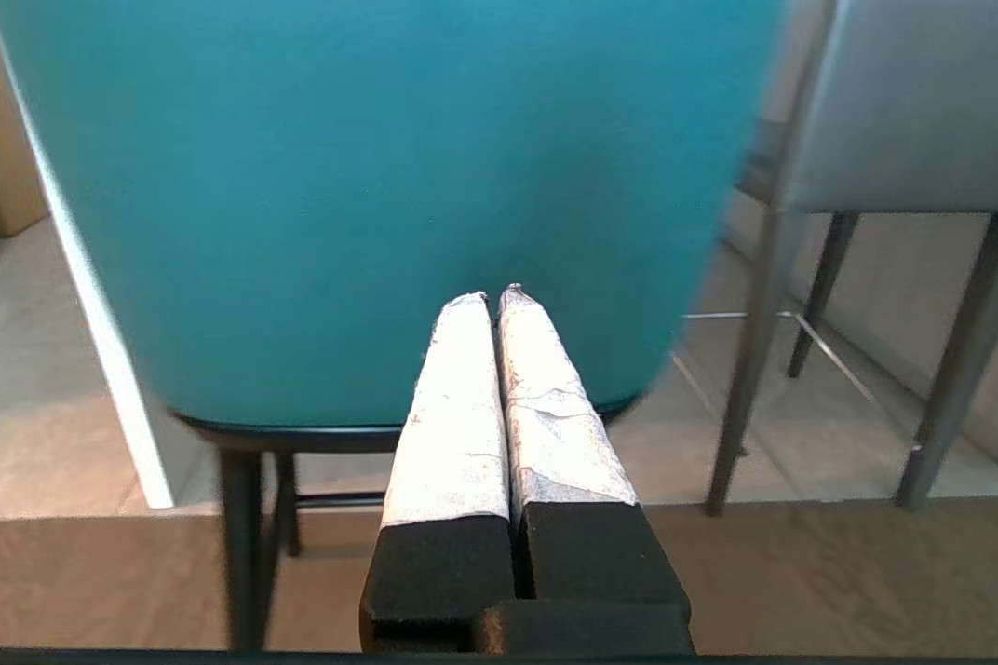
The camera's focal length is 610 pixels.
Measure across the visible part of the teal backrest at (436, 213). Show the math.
True size ≈ 32.5 cm
Endpoints: (72, 213), (720, 213)
Size in pixels = 720 − 72 = 648 px
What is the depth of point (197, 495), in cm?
111.3
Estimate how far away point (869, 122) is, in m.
0.751
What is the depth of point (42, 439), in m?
1.260
